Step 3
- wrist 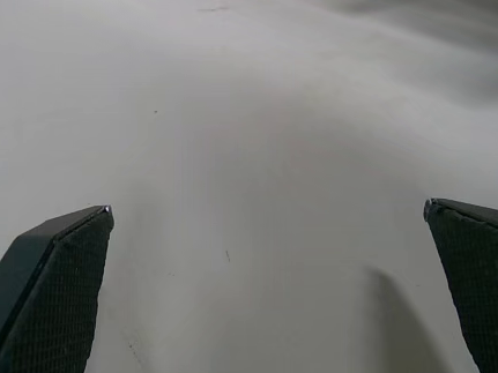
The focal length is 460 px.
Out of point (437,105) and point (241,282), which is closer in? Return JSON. {"value": "point (241,282)"}
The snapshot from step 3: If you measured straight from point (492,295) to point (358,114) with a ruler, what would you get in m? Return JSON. {"value_m": 0.10}
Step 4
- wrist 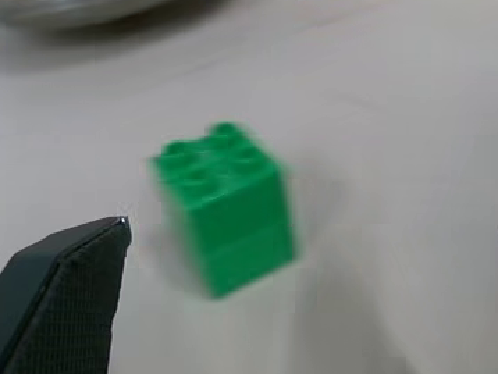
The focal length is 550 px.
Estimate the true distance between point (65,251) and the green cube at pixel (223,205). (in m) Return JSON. {"value_m": 0.08}
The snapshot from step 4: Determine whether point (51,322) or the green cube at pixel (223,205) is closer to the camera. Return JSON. {"value": "point (51,322)"}
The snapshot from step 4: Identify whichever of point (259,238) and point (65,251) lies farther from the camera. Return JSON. {"value": "point (259,238)"}
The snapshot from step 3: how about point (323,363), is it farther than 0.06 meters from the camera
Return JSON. {"value": true}
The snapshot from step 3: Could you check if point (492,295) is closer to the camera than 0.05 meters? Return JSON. {"value": false}
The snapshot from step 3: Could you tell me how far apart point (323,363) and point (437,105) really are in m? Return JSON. {"value_m": 0.11}
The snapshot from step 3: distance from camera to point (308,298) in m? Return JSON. {"value_m": 0.12}
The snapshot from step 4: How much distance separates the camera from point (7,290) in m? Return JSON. {"value_m": 0.07}
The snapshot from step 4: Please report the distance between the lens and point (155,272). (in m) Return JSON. {"value_m": 0.19}
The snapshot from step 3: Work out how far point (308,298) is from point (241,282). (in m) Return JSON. {"value_m": 0.02}
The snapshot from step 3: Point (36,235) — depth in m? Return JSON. {"value_m": 0.08}
